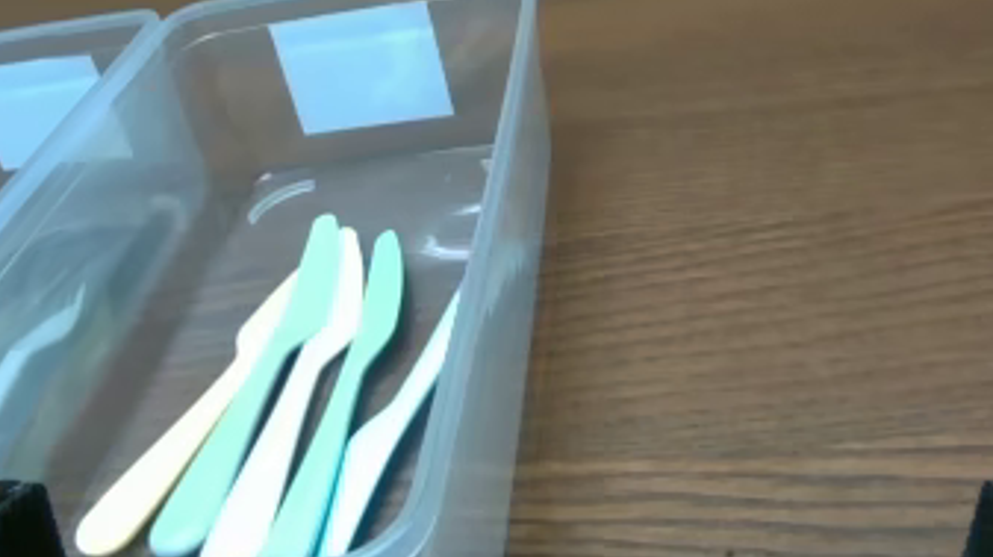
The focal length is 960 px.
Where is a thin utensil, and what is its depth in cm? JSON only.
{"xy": [113, 523], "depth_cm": 33.3}
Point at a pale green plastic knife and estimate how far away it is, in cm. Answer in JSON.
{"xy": [198, 496], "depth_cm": 33.4}
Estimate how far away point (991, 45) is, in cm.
48.3
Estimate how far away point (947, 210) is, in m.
0.39
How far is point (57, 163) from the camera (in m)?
0.37
